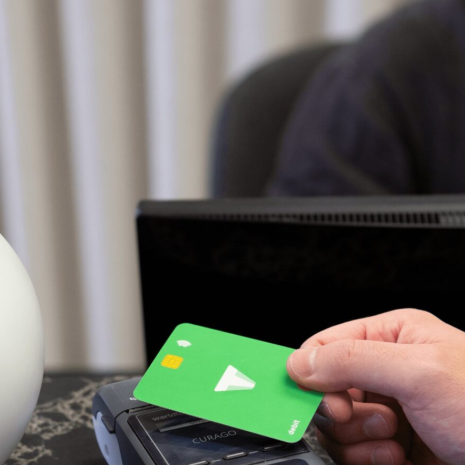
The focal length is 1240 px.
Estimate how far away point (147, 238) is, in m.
0.73
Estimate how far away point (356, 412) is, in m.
0.68
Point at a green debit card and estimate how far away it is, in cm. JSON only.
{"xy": [229, 384], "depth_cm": 65.0}
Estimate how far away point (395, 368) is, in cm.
63.1
